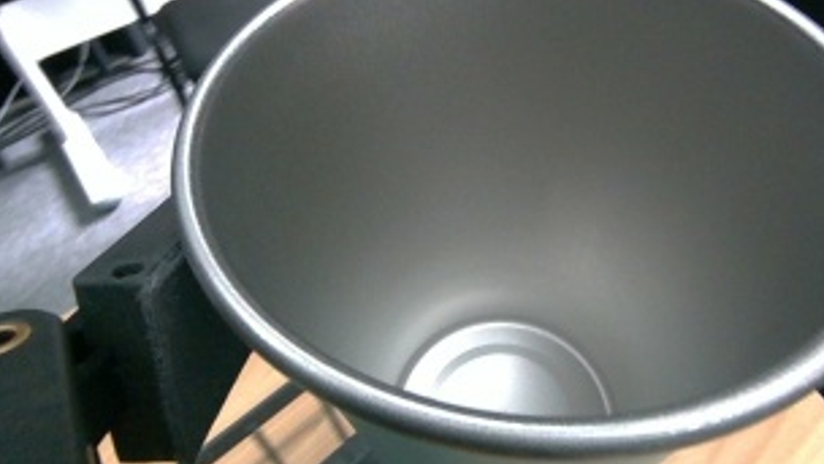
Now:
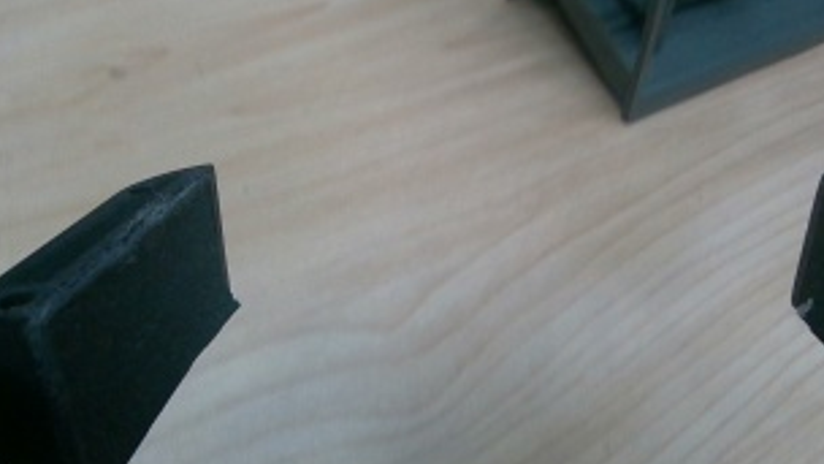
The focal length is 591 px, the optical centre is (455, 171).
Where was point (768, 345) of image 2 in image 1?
out of view
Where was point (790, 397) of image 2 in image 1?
out of view
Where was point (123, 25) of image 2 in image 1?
out of view
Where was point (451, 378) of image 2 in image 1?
out of view
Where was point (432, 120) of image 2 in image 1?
out of view
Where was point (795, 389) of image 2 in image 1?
out of view
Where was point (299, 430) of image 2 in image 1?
out of view
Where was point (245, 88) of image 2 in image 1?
out of view
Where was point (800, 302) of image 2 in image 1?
on the gripper
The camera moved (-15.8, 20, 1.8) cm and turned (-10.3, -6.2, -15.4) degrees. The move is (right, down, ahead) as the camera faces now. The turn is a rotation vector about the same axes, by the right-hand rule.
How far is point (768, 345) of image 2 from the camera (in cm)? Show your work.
Match in image 1: out of view, so can't triangulate
Depth by eye: about 16.9 cm
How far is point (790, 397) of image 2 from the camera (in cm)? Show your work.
Match in image 1: out of view, so can't triangulate
Depth by eye: about 16.0 cm
